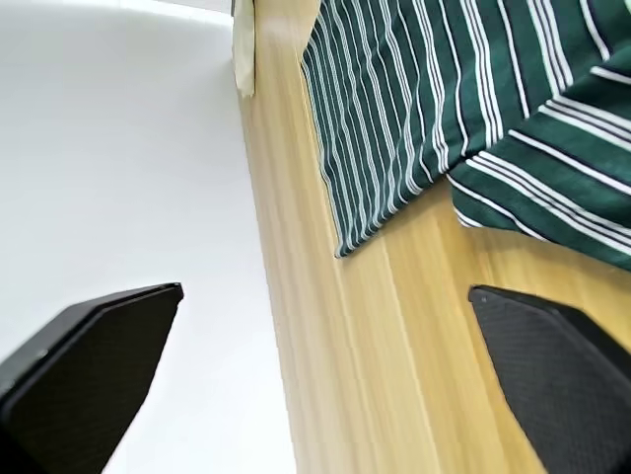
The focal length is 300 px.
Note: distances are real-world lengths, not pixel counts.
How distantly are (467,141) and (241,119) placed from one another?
0.790 metres

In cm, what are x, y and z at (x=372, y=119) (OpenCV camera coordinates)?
(4.9, -12.4, 27.4)

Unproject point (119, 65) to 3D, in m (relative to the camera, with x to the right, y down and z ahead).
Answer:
(-0.512, -0.486, 0.764)

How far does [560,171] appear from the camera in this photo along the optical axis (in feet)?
0.460

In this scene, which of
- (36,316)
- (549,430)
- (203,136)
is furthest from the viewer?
(203,136)

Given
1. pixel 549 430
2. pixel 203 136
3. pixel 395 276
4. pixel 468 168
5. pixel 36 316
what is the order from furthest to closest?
pixel 203 136 > pixel 36 316 > pixel 395 276 > pixel 468 168 > pixel 549 430

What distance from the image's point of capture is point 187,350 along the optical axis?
24.80 inches

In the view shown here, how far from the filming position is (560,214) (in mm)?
142

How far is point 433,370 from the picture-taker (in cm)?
22.5

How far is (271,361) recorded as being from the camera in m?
0.678

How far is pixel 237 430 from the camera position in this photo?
0.605 meters

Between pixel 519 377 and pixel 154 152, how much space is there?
862 mm

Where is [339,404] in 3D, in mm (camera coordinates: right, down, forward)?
(27, 199, 399)

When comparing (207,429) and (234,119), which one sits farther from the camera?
(234,119)

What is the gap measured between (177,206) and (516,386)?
77.9 cm

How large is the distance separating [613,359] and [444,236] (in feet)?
0.539

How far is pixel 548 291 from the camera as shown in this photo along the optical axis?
0.150m

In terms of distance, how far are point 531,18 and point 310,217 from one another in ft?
1.087

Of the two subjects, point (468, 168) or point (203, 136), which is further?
point (203, 136)

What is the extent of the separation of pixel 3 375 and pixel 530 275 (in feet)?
0.644

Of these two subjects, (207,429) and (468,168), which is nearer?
(468,168)

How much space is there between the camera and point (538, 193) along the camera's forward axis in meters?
0.148

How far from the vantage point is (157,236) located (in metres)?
0.694
